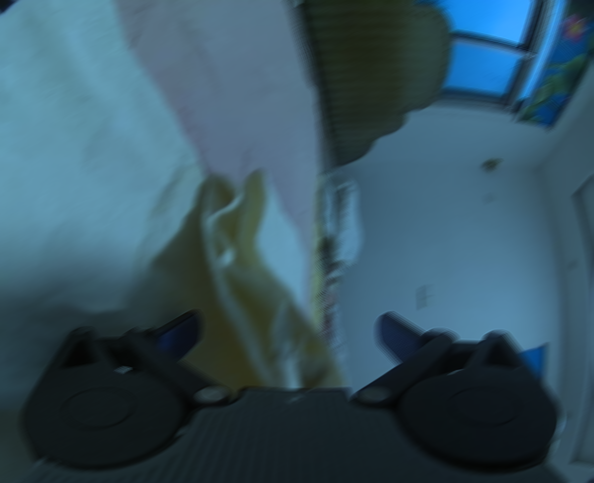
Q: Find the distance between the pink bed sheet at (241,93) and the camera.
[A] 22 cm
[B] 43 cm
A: A
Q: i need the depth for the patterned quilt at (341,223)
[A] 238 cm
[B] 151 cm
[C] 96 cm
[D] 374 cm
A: C
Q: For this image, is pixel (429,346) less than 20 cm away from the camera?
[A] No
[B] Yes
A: B
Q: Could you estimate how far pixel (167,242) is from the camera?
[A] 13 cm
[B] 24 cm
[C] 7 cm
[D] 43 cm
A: A
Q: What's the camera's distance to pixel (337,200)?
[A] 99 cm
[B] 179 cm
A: A
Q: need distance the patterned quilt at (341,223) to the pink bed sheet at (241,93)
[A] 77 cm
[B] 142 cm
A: A
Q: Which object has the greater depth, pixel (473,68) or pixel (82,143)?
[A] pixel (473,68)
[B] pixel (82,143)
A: A
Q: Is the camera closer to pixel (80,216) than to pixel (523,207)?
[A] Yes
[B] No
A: A
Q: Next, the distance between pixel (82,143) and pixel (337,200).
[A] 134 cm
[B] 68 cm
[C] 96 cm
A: C
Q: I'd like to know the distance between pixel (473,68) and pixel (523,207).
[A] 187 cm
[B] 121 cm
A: B
